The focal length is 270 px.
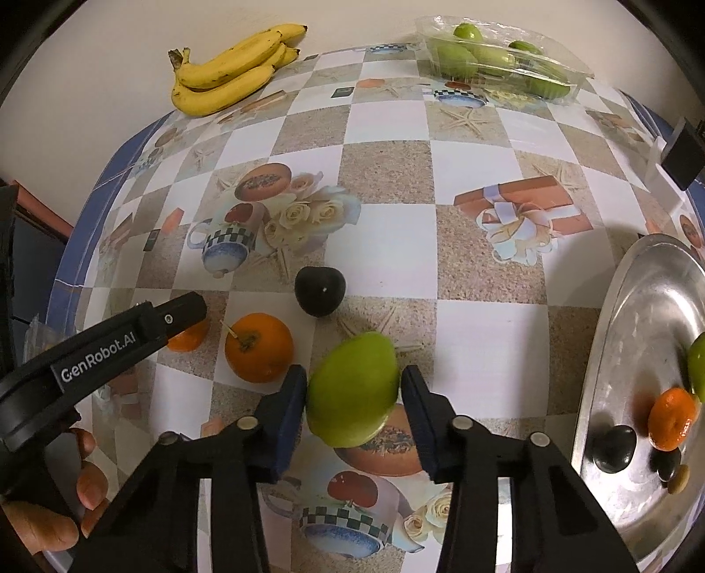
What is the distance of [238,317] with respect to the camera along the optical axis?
0.531ft

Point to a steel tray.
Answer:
[617,308]

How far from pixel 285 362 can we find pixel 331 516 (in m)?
0.090

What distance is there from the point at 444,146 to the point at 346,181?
3.04 inches

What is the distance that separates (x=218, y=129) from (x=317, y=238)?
0.751 feet

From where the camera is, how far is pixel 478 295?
0.435 feet

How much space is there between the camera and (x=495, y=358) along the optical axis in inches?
4.79

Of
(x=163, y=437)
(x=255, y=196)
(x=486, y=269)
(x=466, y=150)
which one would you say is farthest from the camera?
(x=255, y=196)

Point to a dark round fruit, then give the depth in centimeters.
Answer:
(319, 290), 13.2 centimeters

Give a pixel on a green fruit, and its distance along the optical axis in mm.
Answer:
(352, 388), 101 mm

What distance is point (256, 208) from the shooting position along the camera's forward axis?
184 mm

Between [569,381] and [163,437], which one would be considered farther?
[569,381]

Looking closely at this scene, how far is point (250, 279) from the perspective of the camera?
16.7 centimetres

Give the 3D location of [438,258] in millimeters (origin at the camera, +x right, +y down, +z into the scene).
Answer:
(49, -25, 143)

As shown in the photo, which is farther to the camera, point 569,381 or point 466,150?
point 466,150

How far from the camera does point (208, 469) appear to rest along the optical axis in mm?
61

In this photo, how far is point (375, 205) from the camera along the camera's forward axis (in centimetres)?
16.1

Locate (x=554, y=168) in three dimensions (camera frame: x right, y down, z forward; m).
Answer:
(0.153, -0.101, 0.141)

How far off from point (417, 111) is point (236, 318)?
214 millimetres

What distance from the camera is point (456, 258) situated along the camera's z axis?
14.1 centimetres
